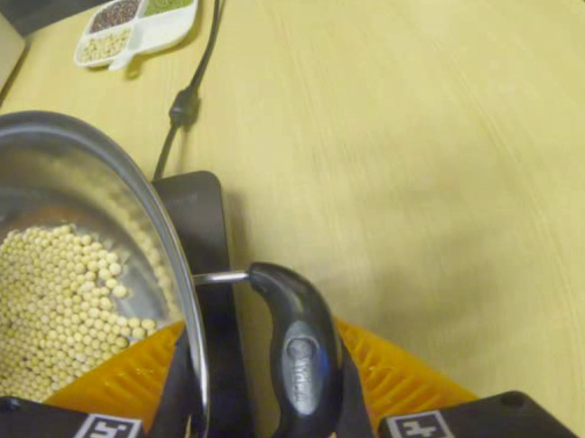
The camera depth at pixel (201,200) is 9 inches.
The photo places pixel (408,40) at a depth of 13 inches.
Checking pixel (241,245) against pixel (88,342), the one with less depth is pixel (88,342).
The photo places pixel (357,266) at a depth of 10 inches.
